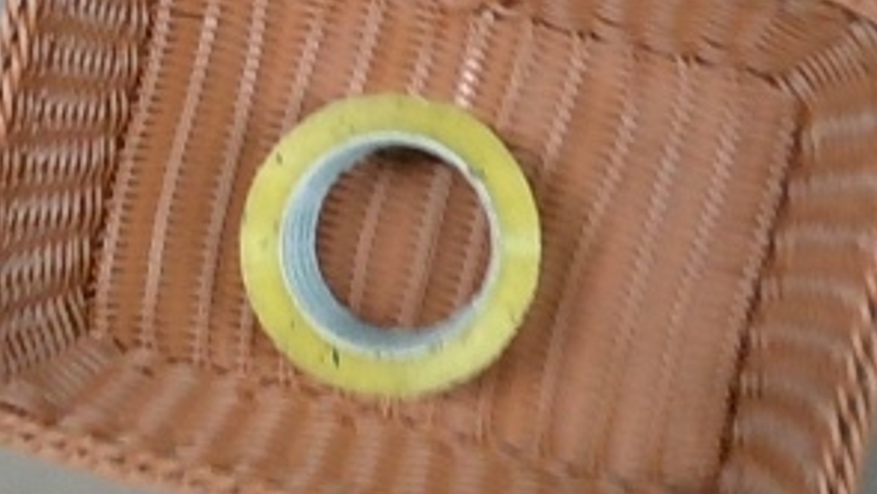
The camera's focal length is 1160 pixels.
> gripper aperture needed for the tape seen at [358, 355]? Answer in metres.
I'd say 0.112 metres.
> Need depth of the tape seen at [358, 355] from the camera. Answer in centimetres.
43.7 centimetres or so.
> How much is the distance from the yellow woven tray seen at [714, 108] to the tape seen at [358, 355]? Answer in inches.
Approximately 6.9 inches.
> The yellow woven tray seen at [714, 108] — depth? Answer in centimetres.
Roughly 47.5 centimetres from the viewpoint.
